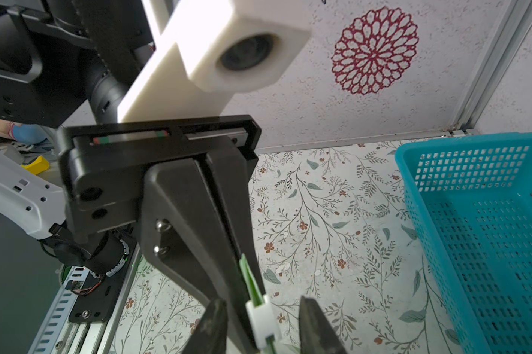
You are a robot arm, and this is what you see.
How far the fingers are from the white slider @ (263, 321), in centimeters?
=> Roughly 0.3 centimeters.
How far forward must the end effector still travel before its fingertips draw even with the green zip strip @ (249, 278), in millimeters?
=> Something like 10 millimeters.
